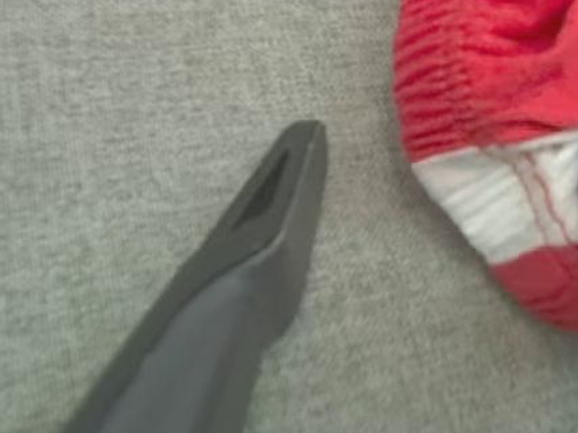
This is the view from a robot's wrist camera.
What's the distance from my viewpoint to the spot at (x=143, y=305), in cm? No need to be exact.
10 centimetres.
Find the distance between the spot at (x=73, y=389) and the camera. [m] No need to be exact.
0.09 metres.
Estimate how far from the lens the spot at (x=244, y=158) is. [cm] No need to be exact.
11 centimetres.
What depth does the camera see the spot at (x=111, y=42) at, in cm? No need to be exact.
11 centimetres.
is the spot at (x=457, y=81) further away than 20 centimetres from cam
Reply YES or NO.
NO.
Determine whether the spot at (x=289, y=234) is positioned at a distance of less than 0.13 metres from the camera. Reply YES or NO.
YES.
